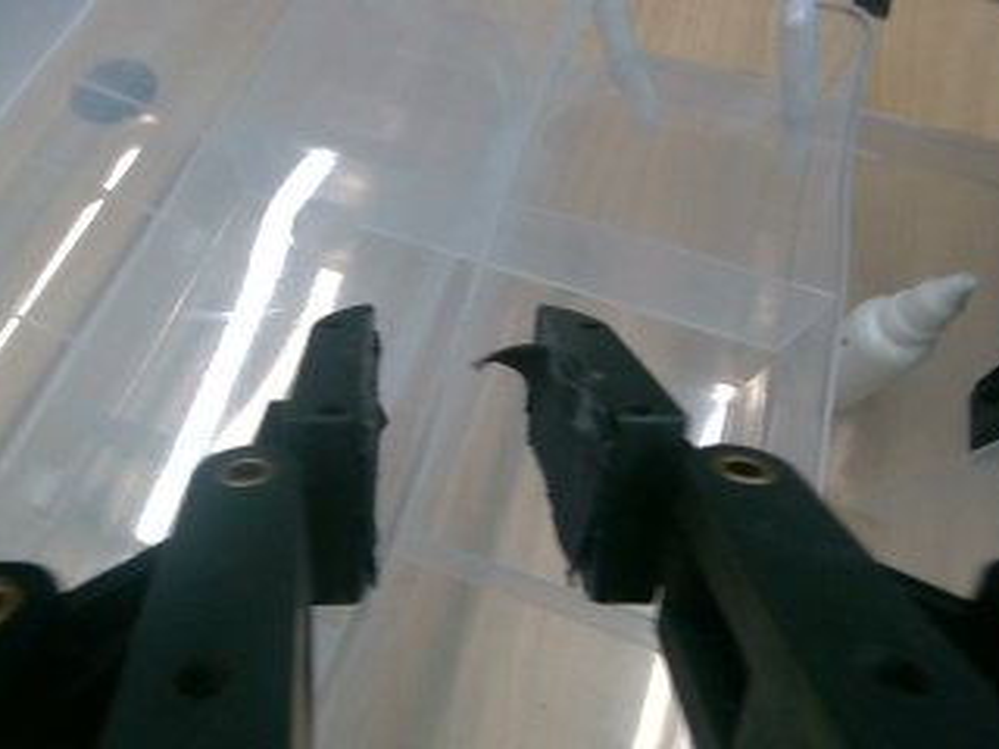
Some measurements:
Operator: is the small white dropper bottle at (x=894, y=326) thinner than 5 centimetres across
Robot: yes
